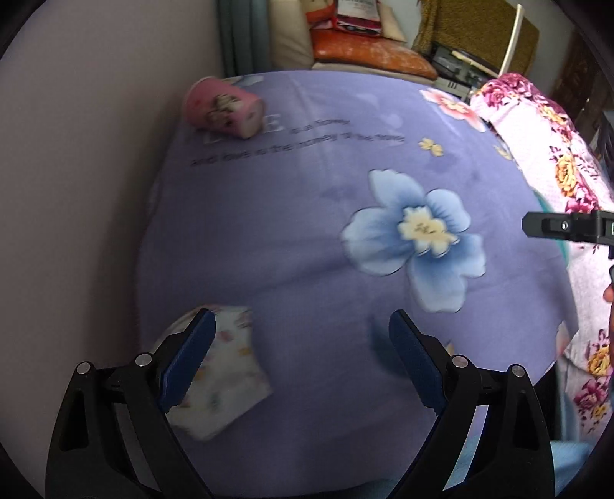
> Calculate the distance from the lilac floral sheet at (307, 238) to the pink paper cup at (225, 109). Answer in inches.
7 in
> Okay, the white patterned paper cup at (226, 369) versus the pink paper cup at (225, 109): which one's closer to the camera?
The white patterned paper cup
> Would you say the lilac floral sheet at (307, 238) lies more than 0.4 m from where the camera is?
Nope
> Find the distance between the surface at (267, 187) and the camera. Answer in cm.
22 cm
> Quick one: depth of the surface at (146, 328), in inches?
6 in
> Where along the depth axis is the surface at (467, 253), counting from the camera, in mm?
199 mm
